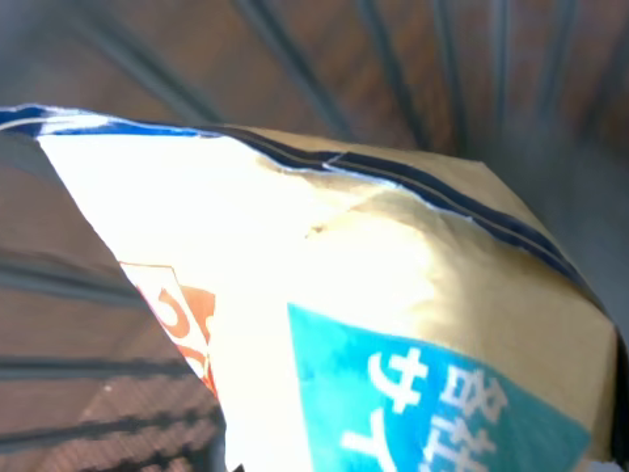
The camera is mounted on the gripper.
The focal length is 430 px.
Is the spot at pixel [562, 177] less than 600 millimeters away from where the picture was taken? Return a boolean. True
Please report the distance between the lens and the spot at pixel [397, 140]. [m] Looks like 0.233 meters.
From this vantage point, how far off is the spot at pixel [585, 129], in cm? It's 23.9 centimeters away.
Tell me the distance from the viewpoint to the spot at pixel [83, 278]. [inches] Looks like 6.0 inches.
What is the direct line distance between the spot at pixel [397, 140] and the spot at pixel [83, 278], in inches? Roughly 6.4 inches in a straight line.
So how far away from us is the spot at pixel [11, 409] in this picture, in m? 0.164 meters, roughly.
